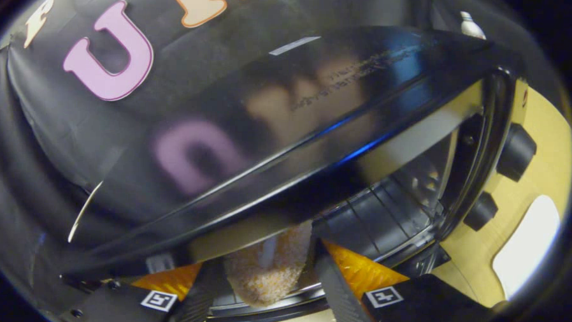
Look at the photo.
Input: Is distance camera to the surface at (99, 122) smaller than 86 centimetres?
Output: yes
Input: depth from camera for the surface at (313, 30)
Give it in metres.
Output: Roughly 0.427 metres.
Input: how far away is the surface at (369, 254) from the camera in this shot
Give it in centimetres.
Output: Somewhere near 15.7 centimetres.
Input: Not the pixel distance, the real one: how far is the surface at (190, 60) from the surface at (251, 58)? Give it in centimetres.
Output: Best guess: 15.1 centimetres.
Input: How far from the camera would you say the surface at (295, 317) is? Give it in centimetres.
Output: Roughly 13.9 centimetres from the viewpoint.
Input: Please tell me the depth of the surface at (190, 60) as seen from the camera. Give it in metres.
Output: Approximately 0.412 metres.
